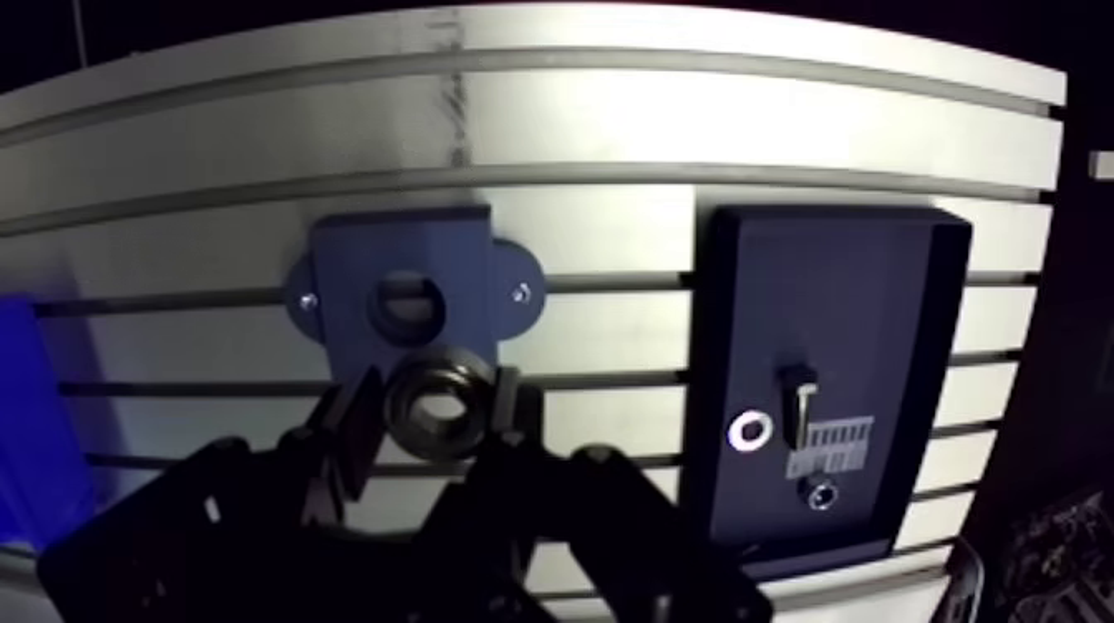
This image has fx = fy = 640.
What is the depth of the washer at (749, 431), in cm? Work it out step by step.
Actual span ≈ 2.4 cm
Edges: (733, 448), (766, 415)
Apparent span = sqrt((766 - 733)^2 + (448 - 415)^2) = 47 px
Depth = focal length * actual span / apparent span = 640 * 2.4 / 47 = 32.7 cm
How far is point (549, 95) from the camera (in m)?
0.251
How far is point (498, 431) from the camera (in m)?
0.137
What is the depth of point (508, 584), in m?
0.090
